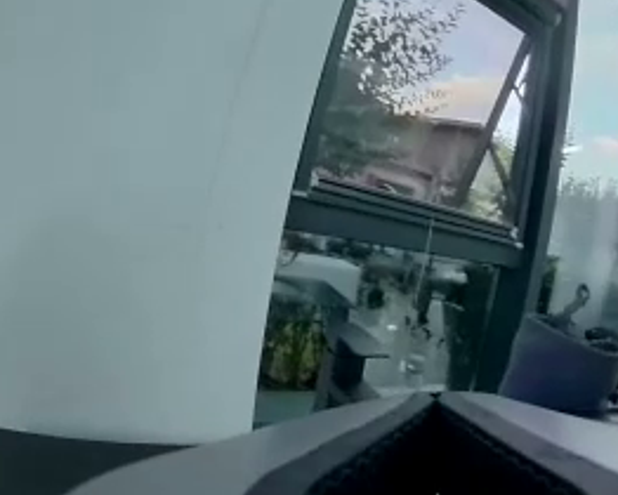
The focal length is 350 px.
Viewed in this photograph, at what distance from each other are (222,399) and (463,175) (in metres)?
0.80

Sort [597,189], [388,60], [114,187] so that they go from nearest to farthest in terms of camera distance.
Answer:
[114,187], [388,60], [597,189]

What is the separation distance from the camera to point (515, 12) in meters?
0.86

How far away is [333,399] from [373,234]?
0.46m

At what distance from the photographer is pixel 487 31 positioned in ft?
2.86

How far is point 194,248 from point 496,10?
1.08 m

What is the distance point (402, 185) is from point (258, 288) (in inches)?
20.94

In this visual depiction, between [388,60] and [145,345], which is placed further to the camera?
[388,60]

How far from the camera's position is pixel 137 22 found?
0.40m

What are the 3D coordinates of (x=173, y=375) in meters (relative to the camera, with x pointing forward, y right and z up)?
(0.457, -0.175, -0.159)

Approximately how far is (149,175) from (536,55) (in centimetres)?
114.7

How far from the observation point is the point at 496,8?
859 millimetres

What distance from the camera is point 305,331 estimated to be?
928 mm

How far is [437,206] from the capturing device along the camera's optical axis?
2.730ft

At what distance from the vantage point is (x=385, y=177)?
854mm

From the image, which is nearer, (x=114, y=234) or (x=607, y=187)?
(x=114, y=234)

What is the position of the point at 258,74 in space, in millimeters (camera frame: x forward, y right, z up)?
(439, -73, 215)

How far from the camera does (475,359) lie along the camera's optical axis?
108.1 cm

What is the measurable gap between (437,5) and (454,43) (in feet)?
0.39

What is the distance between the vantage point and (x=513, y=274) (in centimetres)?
96.2

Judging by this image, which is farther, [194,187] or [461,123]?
[461,123]

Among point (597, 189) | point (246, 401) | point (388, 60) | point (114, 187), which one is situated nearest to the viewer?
point (114, 187)

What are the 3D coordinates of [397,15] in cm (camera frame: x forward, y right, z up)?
(80.2, 19.3, 60.3)
